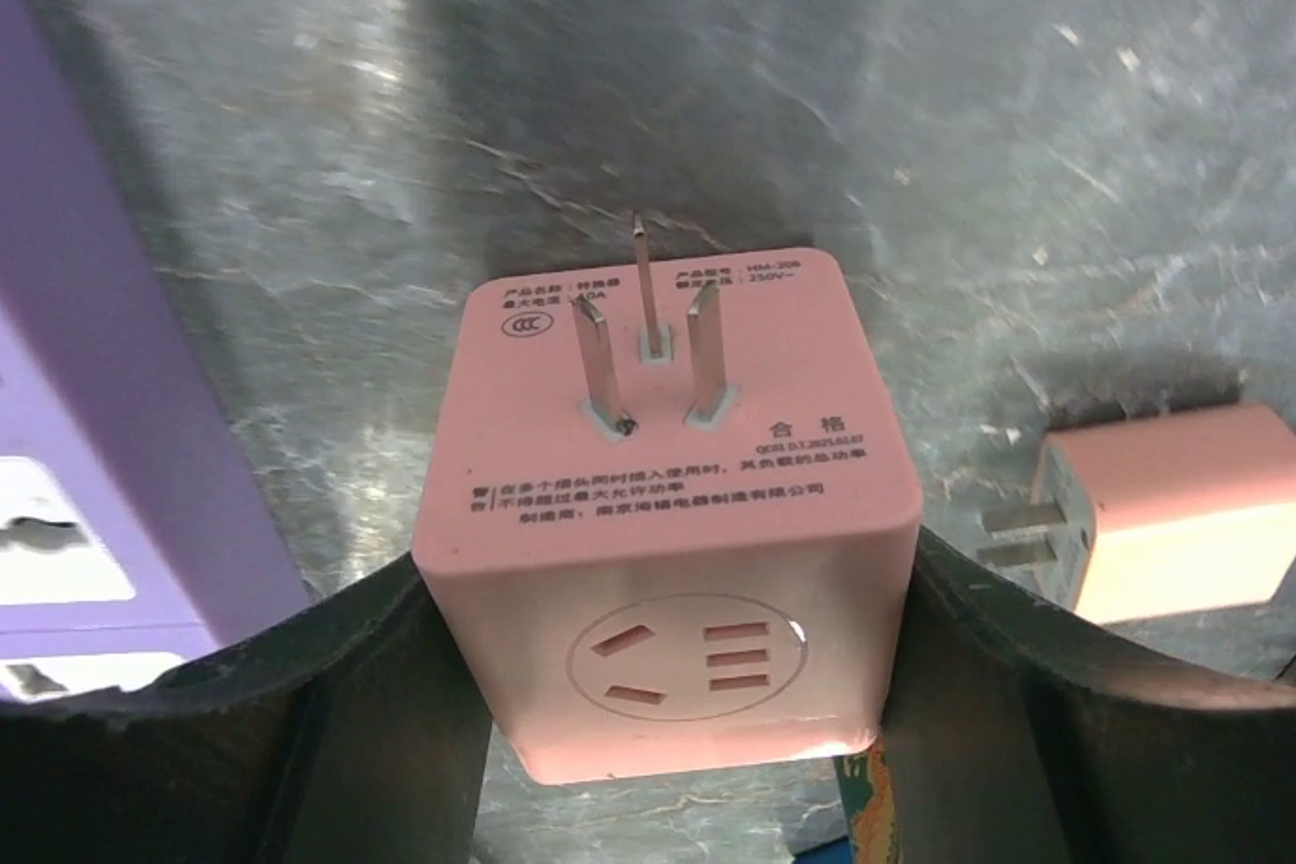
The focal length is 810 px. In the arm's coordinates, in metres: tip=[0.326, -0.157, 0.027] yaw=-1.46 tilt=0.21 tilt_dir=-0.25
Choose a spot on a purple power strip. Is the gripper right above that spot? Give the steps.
Purple power strip: pixel (12, 235)
Where the gripper would land: (686, 517)
Error right in the picture: about -0.082 m
Error up in the picture: about 0.064 m
Picture right, in the arm's axes = (cos(yaw), sin(yaw)) = (cos(-1.46), sin(-1.46)) = (0.111, -0.994)
Picture up, in the arm's axes = (-sin(yaw), cos(yaw)) = (0.994, 0.111)
Move = error right * picture right + error up * picture up = -0.082 * (0.111, -0.994) + 0.064 * (0.994, 0.111) = (0.055, 0.089) m
Goal = tip + move = (0.326, -0.157) + (0.055, 0.089) = (0.381, -0.068) m
Distance to move = sqrt(0.055^2 + 0.089^2) = 0.105 m
Lined up (within 0.02 m)? 0.105 >= 0.02, so no
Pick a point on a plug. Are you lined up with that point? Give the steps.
Plug: pixel (669, 508)
Where the gripper would land: (686, 517)
Error right in the picture: about -0.004 m
Error up in the picture: about 0.040 m
Picture right, in the arm's axes = (cos(yaw), sin(yaw)) = (cos(-1.46), sin(-1.46)) = (0.111, -0.994)
Picture up, in the arm's axes = (-sin(yaw), cos(yaw)) = (0.994, 0.111)
Move = error right * picture right + error up * picture up = -0.004 * (0.111, -0.994) + 0.040 * (0.994, 0.111) = (0.039, 0.008) m
Goal = tip + move = (0.326, -0.157) + (0.039, 0.008) = (0.365, -0.149) m
Distance to move = sqrt(0.039^2 + 0.008^2) = 0.040 m
Lined up (within 0.02 m)? 0.040 >= 0.02, so no
